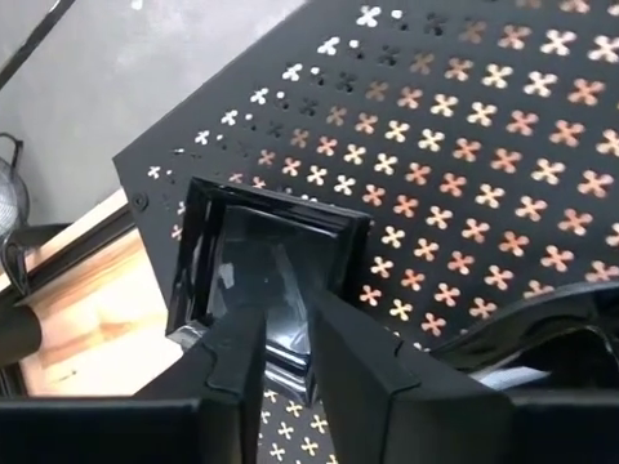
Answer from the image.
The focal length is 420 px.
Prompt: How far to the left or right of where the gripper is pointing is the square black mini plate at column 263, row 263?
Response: left 0.7 cm

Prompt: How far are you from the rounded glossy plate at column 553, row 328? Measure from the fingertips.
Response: about 6.3 cm

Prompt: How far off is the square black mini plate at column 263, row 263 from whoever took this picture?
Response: about 15.2 cm

